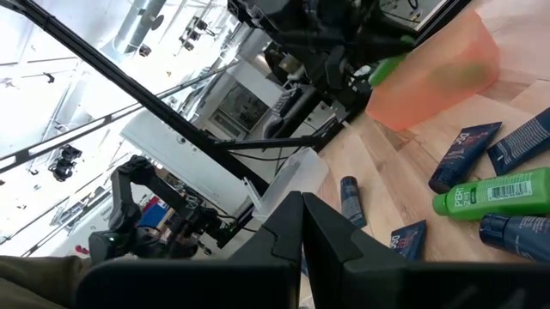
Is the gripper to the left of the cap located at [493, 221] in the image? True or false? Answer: True
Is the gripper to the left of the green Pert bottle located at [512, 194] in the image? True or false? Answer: True
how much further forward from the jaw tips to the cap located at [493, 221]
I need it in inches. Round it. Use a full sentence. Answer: Moving straight along its axis, the tool tip reaches the level of the cap located at [493, 221] after 4 in.
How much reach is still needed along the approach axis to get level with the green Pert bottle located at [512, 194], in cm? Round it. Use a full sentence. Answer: The fingertips would come level with the green Pert bottle located at [512, 194] after a forward move of 10 cm.
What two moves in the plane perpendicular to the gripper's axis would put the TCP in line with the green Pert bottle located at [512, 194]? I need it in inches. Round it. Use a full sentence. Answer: Aligning the claw with the green Pert bottle located at [512, 194] in the end effector's frame takes 7 in to the right and 2 in down.
